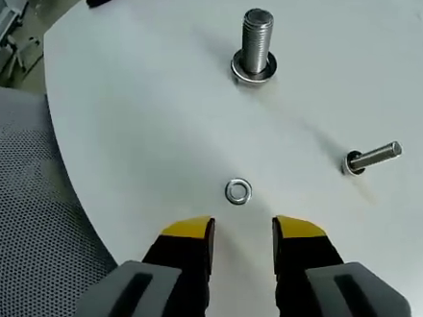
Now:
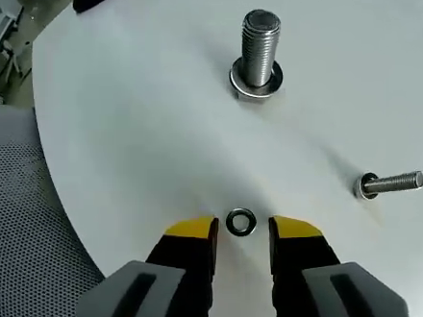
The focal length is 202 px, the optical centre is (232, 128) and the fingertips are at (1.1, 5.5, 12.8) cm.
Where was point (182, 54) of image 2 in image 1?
[188, 47]
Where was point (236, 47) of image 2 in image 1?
[237, 41]
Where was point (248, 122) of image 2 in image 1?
[245, 106]
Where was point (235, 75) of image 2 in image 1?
[235, 64]
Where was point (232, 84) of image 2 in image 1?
[232, 70]
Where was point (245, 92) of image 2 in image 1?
[244, 78]
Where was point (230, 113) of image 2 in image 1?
[230, 99]
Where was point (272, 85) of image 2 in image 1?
[267, 72]
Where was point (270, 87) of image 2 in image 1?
[266, 74]
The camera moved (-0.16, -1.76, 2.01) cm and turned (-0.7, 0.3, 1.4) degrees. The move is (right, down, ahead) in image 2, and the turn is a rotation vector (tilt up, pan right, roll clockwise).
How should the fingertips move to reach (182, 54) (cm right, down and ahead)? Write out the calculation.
Same point in image 1: (188, 47)
Lens distortion: small
With the camera's turn undone = (188, 47) rotated by (0.7, -0.3, -1.4) degrees = (185, 45)
Shift in y = 45 − 54 = -9 px, too small to triangulate
Depth by eye ≈ 17.3 cm
Right of the camera ≈ -4.7 cm
Down from the camera ≈ -6.8 cm
From the fingertips = (right, down, depth) − fingertips = (-4.7, -6.8, 17.3) − (1.1, 5.5, 12.8) = (-5.8, -12.3, 4.5) cm
Between the fingers? no
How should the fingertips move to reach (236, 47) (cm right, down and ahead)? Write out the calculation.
Same point in image 1: (237, 41)
Lens distortion: small
With the camera's turn undone = (237, 41) rotated by (0.7, -0.3, -1.4) degrees = (234, 38)
Shift in y = 38 − 47 = -9 px, too small to triangulate
Depth by eye ≈ 17.3 cm
Right of the camera ≈ 0.3 cm
Down from the camera ≈ -7.3 cm
From the fingertips = (right, down, depth) − fingertips = (0.3, -7.3, 17.3) − (1.1, 5.5, 12.8) = (-0.8, -12.8, 4.5) cm
Between the fingers? no
